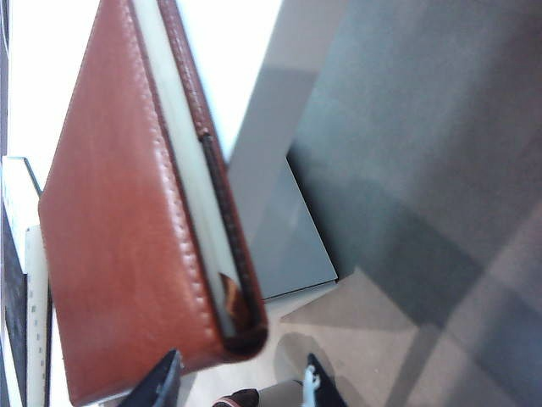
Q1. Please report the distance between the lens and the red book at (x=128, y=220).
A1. about 14.0 cm

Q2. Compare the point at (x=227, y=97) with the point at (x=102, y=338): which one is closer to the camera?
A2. the point at (x=227, y=97)

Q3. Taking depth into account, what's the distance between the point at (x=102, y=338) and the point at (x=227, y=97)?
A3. about 12.5 cm

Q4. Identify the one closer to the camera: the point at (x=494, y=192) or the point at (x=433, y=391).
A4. the point at (x=494, y=192)

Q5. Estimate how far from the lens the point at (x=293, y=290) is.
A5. about 97.8 cm

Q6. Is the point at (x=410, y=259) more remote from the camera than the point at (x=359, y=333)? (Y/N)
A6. N

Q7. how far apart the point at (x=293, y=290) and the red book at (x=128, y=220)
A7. about 87.1 cm

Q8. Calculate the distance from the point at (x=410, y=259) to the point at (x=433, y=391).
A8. about 30.3 cm

